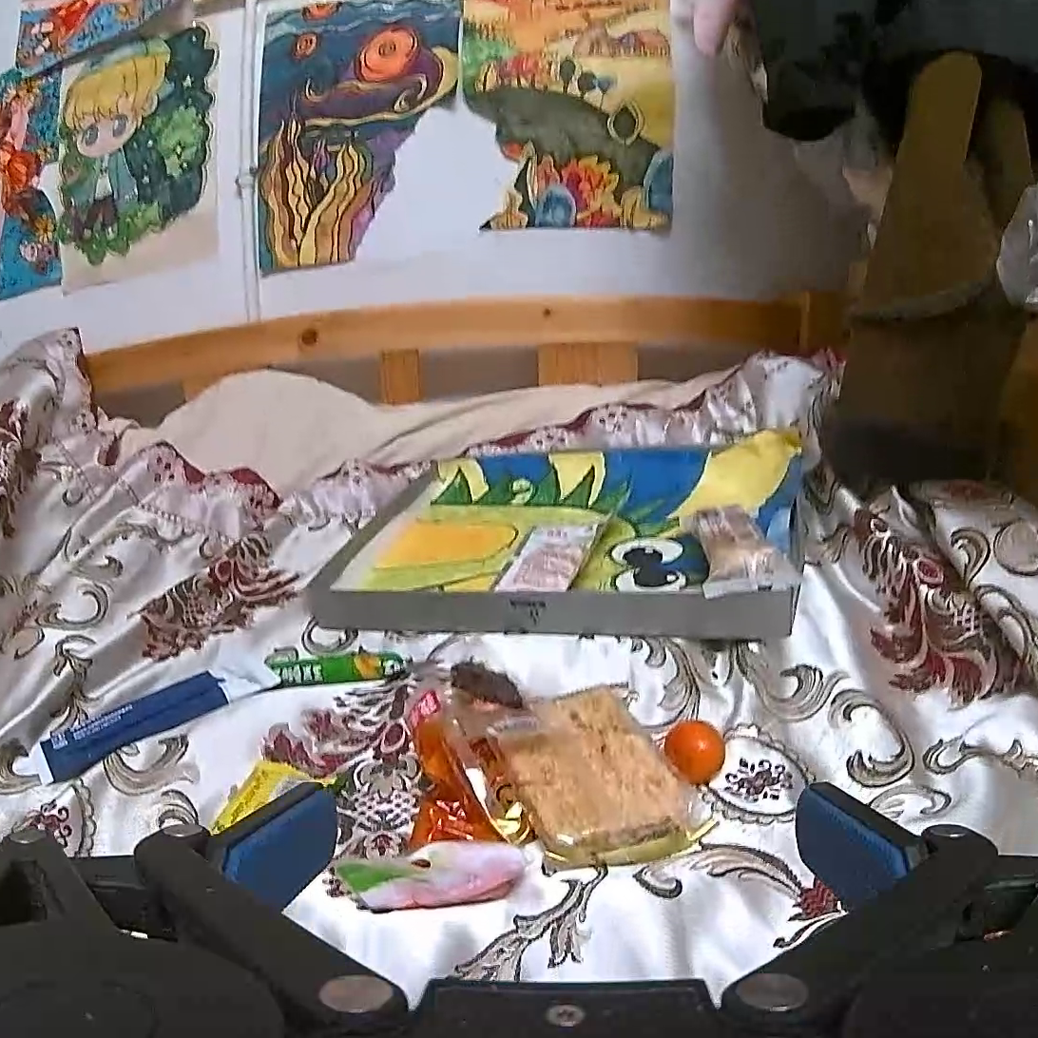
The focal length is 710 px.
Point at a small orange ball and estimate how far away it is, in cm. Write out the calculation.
Location: (694, 748)
Edges: (671, 728), (719, 771)
Span in the image = sqrt((719 - 671)^2 + (771 - 728)^2) = 64 px
Physical span ≈ 3.4 cm
Distance from the camera = focal length * physical span / span in the image = 710 * 3.4 / 64 = 37.7 cm
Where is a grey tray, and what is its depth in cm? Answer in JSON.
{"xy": [558, 614], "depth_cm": 45.2}
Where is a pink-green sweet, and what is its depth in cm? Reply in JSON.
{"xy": [434, 874], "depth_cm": 27.4}
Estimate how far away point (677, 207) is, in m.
0.775
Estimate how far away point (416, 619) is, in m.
0.489
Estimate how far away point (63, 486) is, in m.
0.599
